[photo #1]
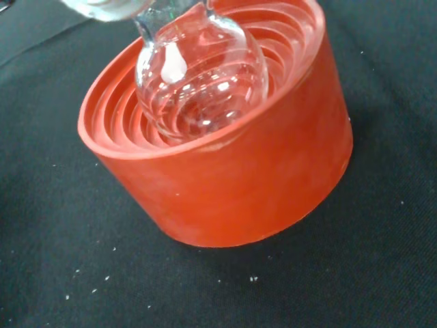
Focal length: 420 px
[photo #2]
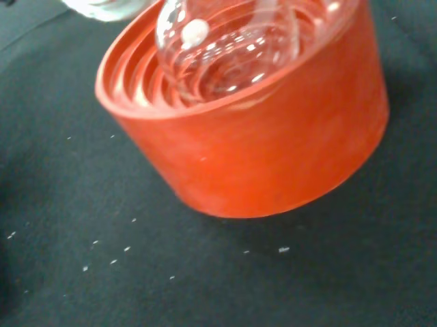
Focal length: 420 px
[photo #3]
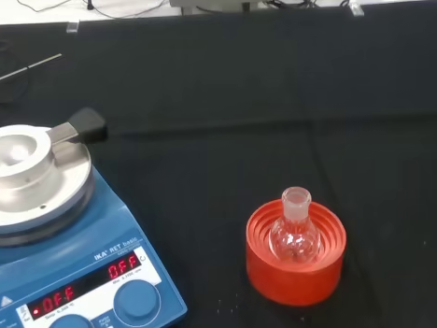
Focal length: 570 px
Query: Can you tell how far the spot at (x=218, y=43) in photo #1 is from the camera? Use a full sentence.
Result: Measured from the camera, the spot at (x=218, y=43) in photo #1 is 145 millimeters away.
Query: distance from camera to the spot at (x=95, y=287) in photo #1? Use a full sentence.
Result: Along the camera's viewing axis, the spot at (x=95, y=287) in photo #1 is 164 millimeters out.
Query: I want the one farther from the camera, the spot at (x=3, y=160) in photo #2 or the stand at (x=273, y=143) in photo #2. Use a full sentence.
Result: Of the pair the spot at (x=3, y=160) in photo #2 and the stand at (x=273, y=143) in photo #2, the one farther out is the spot at (x=3, y=160) in photo #2.
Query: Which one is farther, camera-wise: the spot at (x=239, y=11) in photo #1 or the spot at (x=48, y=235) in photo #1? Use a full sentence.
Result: Depth comparison of the spot at (x=239, y=11) in photo #1 and the spot at (x=48, y=235) in photo #1: the farther is the spot at (x=48, y=235) in photo #1.
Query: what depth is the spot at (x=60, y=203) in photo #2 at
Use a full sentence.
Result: By my estimate, the spot at (x=60, y=203) in photo #2 is 194 millimeters from the camera.
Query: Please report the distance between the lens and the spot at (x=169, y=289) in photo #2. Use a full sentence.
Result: The spot at (x=169, y=289) in photo #2 has a depth from the camera of 138 millimeters.
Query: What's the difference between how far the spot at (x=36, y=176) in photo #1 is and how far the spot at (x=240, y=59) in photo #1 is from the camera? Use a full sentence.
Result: From the viewpoint, the spot at (x=36, y=176) in photo #1 is farther than the spot at (x=240, y=59) in photo #1 by approximately 90 millimeters.
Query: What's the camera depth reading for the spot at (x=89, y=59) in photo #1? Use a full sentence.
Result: Measured from the camera, the spot at (x=89, y=59) in photo #1 is 322 millimeters away.
